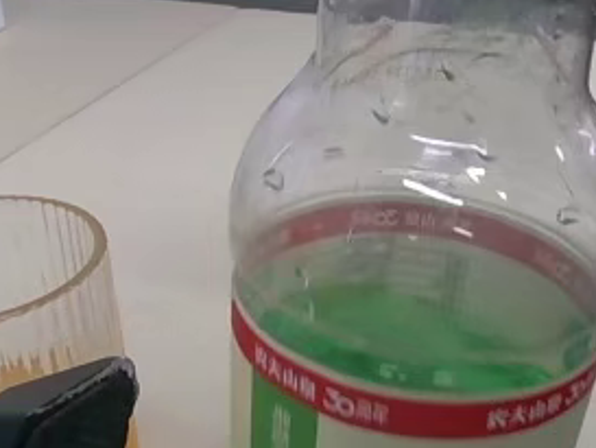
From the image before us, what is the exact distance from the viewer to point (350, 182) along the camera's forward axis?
13.1 centimetres

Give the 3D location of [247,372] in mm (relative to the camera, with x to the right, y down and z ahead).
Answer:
(-9, 25, 148)

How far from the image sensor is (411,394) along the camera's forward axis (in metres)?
0.131

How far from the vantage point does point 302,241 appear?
134 millimetres

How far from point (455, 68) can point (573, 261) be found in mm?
34

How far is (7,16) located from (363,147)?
0.686 meters

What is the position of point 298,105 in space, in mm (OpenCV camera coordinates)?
(0, -19, 141)

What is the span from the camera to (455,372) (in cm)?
13.1

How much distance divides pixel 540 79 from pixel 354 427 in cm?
6.0

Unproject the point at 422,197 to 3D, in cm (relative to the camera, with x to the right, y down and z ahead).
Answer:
(1.8, -0.4, 12.8)

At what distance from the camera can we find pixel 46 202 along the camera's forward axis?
0.254 meters

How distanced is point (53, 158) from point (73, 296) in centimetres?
30.9

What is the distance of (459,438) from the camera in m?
0.134

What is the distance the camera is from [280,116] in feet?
0.471

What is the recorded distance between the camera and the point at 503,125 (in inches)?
5.02

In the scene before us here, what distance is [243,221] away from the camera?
0.471 feet

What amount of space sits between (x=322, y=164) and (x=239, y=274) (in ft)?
0.085
